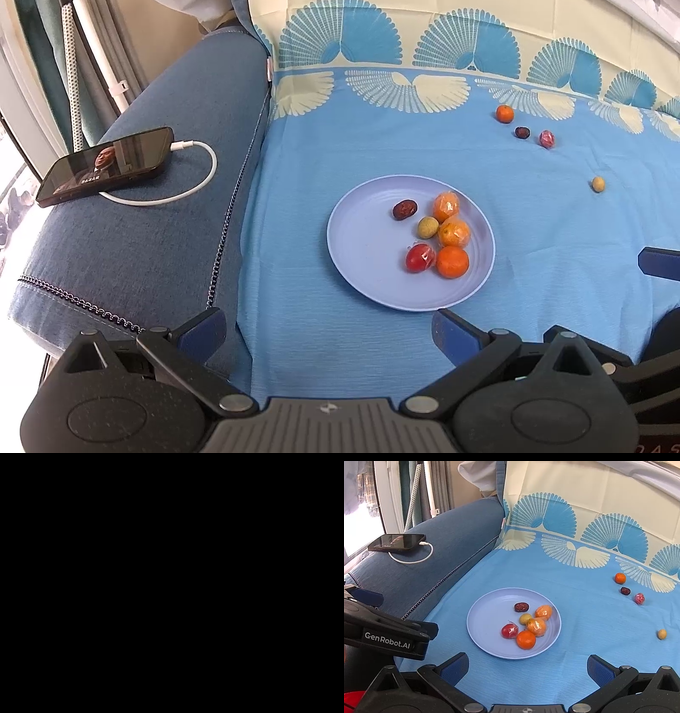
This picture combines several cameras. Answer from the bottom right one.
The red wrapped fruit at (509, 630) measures 4 centimetres across.
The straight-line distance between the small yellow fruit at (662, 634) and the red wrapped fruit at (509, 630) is 39 centimetres.
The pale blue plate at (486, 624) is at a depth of 40 centimetres.
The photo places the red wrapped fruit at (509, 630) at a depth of 37 centimetres.
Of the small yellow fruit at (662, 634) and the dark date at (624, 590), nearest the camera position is the small yellow fruit.
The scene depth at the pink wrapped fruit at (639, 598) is 47 centimetres.
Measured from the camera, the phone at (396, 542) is 33 centimetres away.
